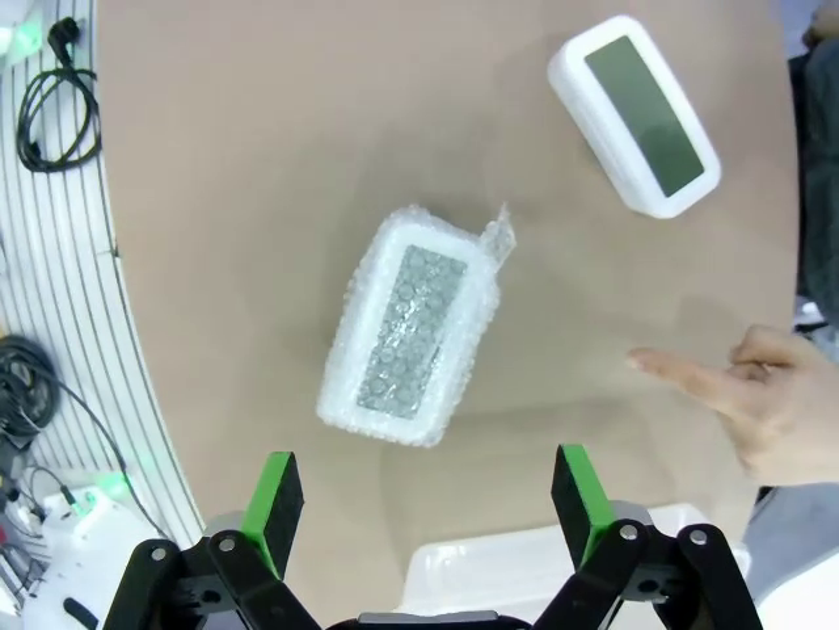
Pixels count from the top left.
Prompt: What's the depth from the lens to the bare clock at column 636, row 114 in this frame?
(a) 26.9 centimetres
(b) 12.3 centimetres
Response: (a) 26.9 centimetres

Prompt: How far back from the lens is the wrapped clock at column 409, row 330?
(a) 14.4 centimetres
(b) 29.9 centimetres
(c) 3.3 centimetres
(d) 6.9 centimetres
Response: (b) 29.9 centimetres

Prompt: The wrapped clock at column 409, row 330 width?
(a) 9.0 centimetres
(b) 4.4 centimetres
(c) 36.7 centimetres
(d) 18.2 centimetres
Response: (a) 9.0 centimetres

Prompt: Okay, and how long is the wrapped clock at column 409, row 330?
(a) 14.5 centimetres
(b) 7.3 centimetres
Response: (a) 14.5 centimetres

